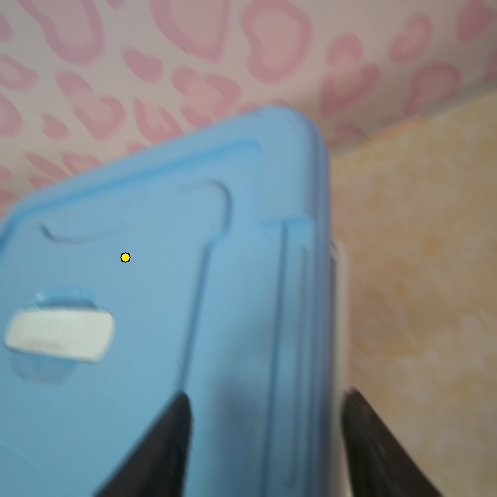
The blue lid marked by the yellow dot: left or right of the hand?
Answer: left
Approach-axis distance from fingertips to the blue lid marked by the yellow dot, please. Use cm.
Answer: 9.0 centimetres
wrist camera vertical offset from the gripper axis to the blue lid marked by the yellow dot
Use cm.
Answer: 0.6 centimetres up
